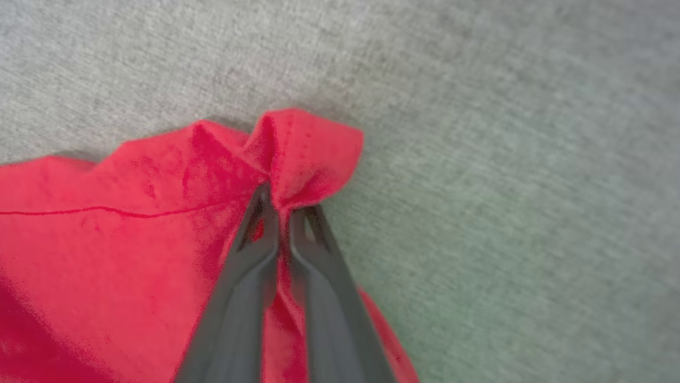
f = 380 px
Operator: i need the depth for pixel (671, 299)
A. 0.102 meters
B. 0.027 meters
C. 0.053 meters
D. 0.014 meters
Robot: A. 0.102 meters
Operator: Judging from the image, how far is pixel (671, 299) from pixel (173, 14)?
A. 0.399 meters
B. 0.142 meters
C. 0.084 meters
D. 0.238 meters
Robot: B. 0.142 meters
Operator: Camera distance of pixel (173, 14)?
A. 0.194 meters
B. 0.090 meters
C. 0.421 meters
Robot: B. 0.090 meters
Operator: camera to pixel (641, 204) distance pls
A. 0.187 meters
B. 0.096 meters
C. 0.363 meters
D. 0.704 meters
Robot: B. 0.096 meters
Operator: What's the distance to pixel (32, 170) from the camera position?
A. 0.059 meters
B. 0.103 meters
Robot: B. 0.103 meters
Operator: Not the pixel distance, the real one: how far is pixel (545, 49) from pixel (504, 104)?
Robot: 0.014 meters.
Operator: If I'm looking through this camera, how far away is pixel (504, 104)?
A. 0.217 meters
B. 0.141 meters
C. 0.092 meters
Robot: C. 0.092 meters
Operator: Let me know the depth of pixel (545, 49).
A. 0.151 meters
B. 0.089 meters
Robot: B. 0.089 meters
